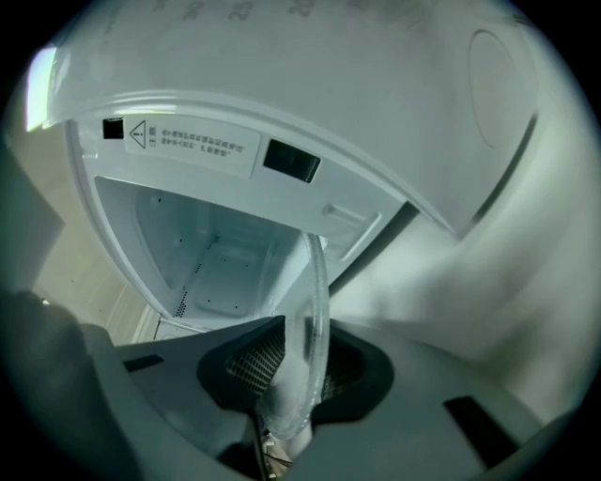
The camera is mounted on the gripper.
Let me know the depth of pixel [357, 204].
Answer:
About 7.2 cm
Let me know the depth of pixel [260, 269].
Answer:
About 40.1 cm
Let me know the depth of pixel [225, 251].
Answer:
About 39.2 cm
Let me know the depth of pixel [374, 217].
Answer:
About 7.9 cm
Let me know the depth of pixel [215, 181].
Answer:
About 6.1 cm
Let me know the depth of pixel [198, 284].
Answer:
About 29.2 cm
